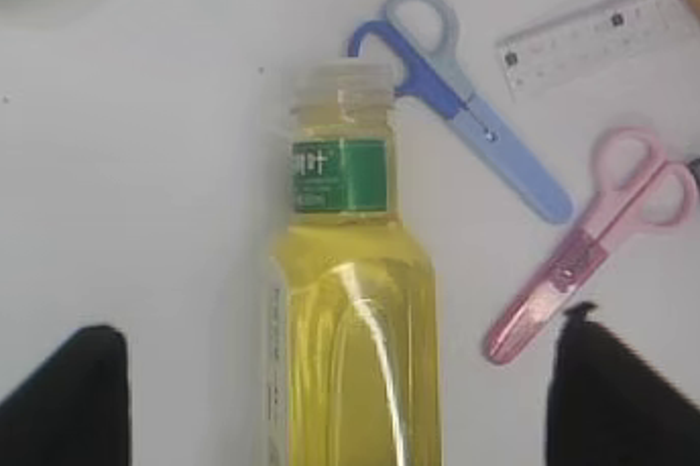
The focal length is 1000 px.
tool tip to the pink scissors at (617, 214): 34cm
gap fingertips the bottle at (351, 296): 24cm
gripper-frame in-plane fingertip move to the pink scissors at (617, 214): right: 13cm, down: 12cm
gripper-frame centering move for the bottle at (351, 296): right: 1cm, down: 11cm
